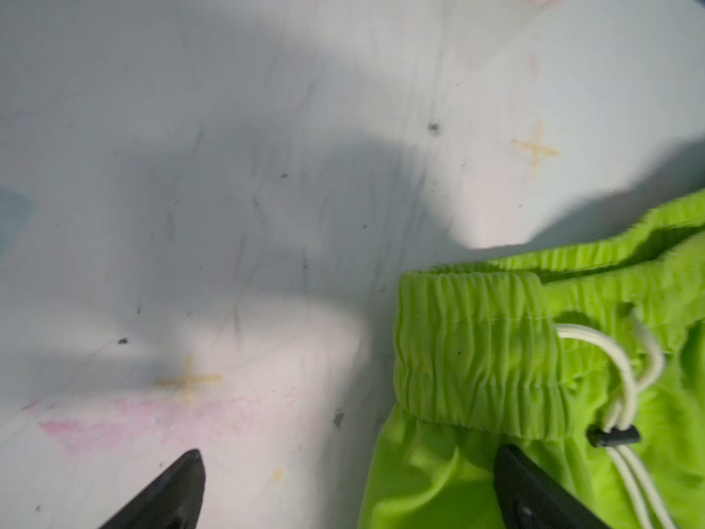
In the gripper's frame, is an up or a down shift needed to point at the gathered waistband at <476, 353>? up
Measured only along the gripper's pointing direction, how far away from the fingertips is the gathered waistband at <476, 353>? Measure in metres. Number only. 0.021
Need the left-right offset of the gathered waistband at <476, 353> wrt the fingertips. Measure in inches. right by 1.8
